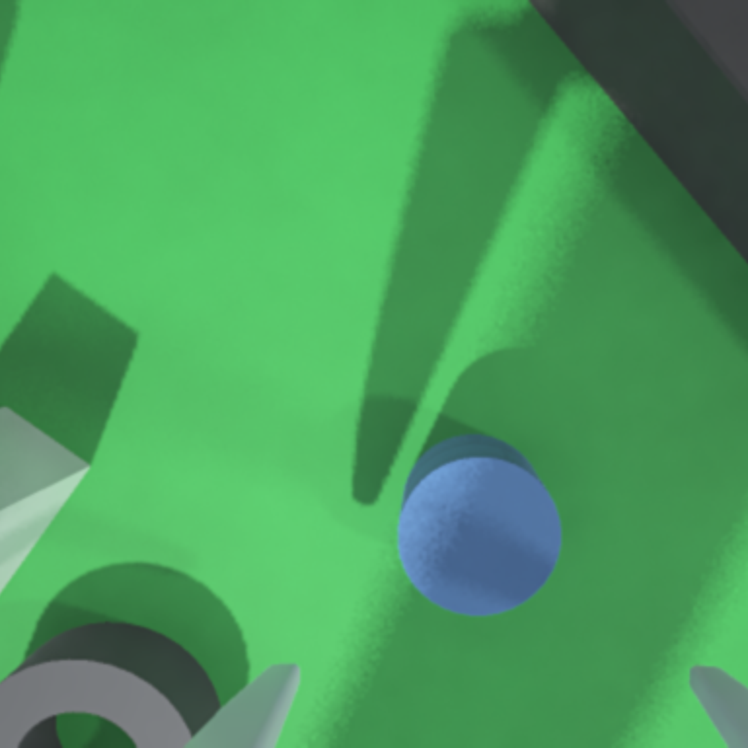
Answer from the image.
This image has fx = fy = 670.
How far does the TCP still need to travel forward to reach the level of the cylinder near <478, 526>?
~0.9 centimeters.
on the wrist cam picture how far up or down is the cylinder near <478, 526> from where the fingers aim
3.0 centimeters up.
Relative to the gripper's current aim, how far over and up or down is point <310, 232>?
4.5 centimeters to the left and 9.8 centimeters up.
